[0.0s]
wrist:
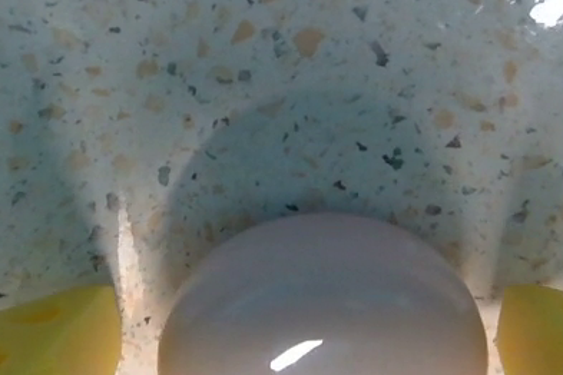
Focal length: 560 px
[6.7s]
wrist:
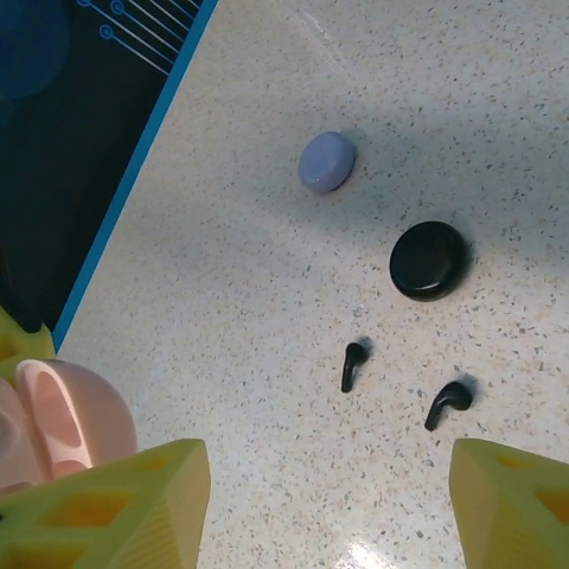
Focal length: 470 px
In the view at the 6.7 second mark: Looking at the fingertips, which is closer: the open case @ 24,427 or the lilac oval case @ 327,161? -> The answer is the open case.
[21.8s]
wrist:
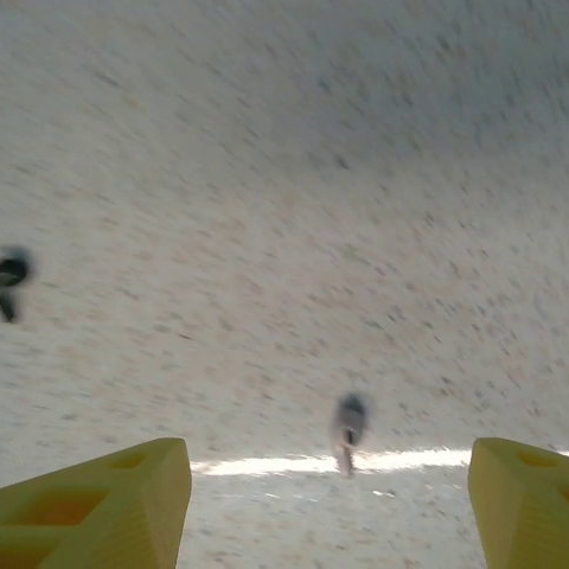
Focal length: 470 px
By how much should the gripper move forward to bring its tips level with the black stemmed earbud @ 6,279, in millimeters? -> Still 128mm.
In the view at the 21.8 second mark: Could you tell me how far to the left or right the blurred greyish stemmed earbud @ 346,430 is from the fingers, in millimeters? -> Should be 9mm to the right.
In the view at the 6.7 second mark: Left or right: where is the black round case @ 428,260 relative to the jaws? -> I'm going with right.
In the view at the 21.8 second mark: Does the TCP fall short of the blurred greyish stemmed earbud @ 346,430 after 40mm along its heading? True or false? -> true
